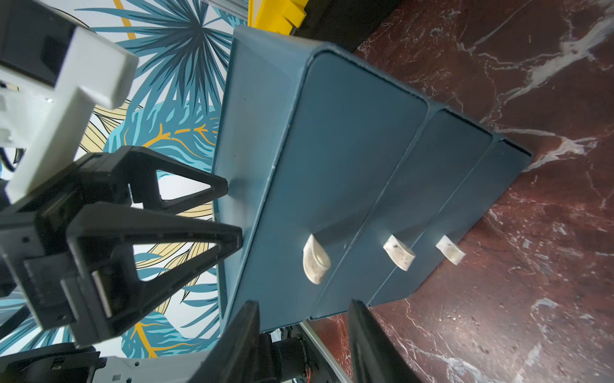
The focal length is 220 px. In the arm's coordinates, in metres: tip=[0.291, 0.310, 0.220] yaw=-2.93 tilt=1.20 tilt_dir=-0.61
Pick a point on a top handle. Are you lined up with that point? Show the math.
Top handle: at (316, 260)
Going straight down, the gripper lands at: (504, 284)
Gap right in the picture ≈ -0.016 m
Gap up in the picture ≈ 0.020 m
Picture right, in the arm's axes = (cos(yaw), sin(yaw)) = (cos(-2.93), sin(-2.93)) = (-0.978, -0.210)
Picture up, in the arm's axes = (-sin(yaw), cos(yaw)) = (0.210, -0.978)
Move = gap right * picture right + gap up * picture up = -0.016 * (-0.978, -0.210) + 0.020 * (0.210, -0.978) = (0.020, -0.016) m
Target = tip + move = (0.291, 0.310) + (0.020, -0.016) = (0.311, 0.294) m
Length of the move = sqrt(0.020^2 + (-0.016)^2) = 0.026 m
Lined up (within 0.02 m)? 0.026 >= 0.02, so no
